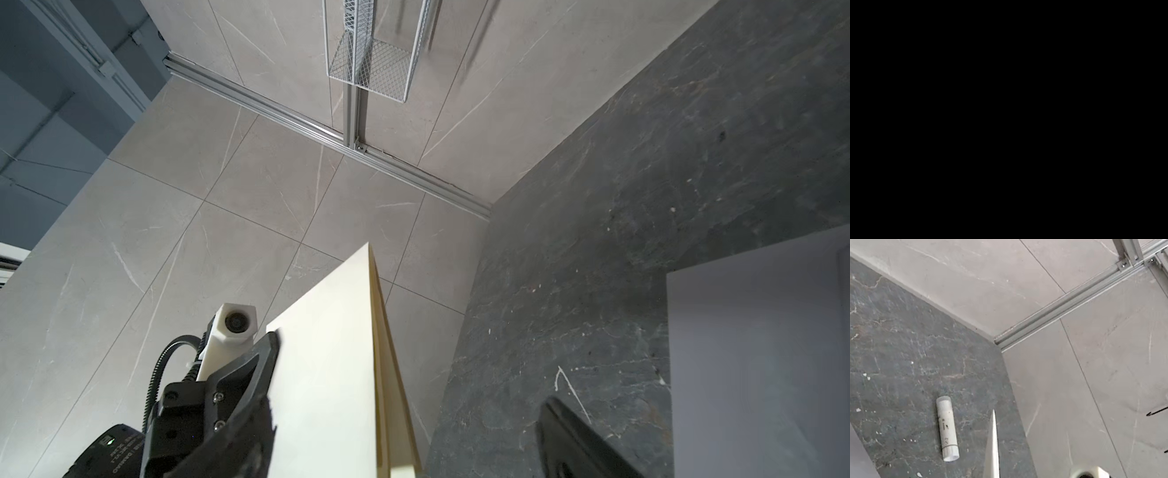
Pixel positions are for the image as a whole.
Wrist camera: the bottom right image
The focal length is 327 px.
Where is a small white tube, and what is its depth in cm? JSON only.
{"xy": [948, 429], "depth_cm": 52.8}
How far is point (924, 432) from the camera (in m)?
0.508
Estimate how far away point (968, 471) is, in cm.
55.5
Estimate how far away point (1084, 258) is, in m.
0.788
